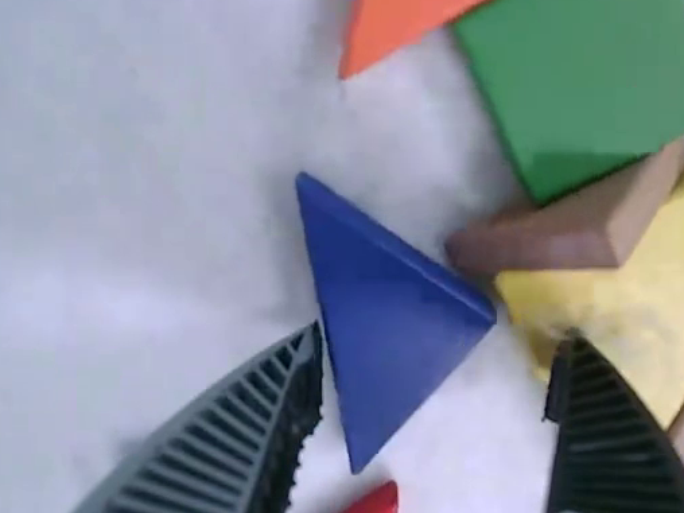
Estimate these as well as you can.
viewer distance to the surface at column 344, row 232	4.1 inches
the yellow triangle at pixel column 668, row 298 observed depth	4.3 inches
the blue triangle at pixel column 389, row 313 z distance from camera	4.4 inches
depth reading for the green square at pixel column 585, row 62	3.7 inches
depth to the surface at column 465, row 0	3.4 inches
true distance the green square at pixel column 585, row 62 to the surface at column 306, row 395	2.9 inches
the surface at column 391, row 61 range from camera	3.9 inches
camera-to-surface at column 210, row 276 distance	4.6 inches
